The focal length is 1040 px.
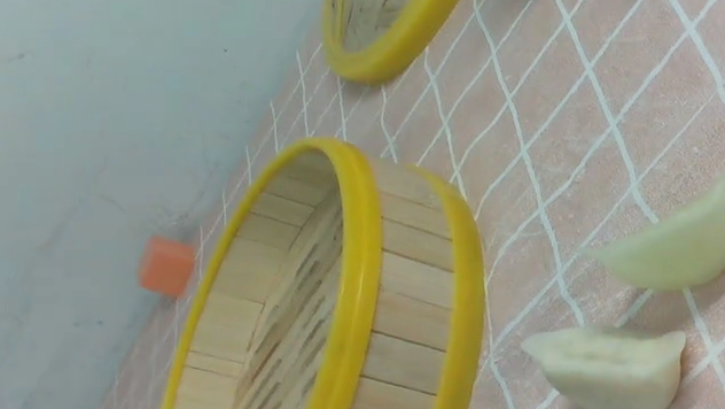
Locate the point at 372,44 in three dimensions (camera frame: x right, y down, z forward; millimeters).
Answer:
(6, -96, 628)

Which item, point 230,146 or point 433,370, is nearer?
point 433,370

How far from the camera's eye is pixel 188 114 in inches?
34.13

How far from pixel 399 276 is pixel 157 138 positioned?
0.49 metres

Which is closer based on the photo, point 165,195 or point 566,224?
point 566,224

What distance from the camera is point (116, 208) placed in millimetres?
914

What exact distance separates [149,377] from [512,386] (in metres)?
0.56

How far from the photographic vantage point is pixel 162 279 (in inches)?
35.42

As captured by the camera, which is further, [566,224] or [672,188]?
[566,224]

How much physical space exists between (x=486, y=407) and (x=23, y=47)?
53.2 centimetres

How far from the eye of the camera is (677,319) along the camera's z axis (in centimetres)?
33.2

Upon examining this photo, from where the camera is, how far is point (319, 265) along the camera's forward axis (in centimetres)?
55.6

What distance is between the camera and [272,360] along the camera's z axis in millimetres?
558

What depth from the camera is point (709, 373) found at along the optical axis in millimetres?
311

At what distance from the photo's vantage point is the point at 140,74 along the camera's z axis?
2.752 ft

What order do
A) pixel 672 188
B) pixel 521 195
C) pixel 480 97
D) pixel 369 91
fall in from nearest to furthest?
pixel 672 188 < pixel 521 195 < pixel 480 97 < pixel 369 91

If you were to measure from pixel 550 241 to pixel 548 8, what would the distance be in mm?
124

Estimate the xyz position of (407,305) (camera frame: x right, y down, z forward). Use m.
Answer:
(0.018, 0.041, 0.425)

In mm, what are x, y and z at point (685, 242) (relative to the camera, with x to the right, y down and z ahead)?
(98, 12, 310)

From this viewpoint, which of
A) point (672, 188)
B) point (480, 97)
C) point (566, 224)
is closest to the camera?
point (672, 188)

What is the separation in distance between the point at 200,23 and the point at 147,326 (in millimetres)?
310

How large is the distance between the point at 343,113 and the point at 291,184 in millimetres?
119

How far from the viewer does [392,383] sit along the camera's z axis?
417mm
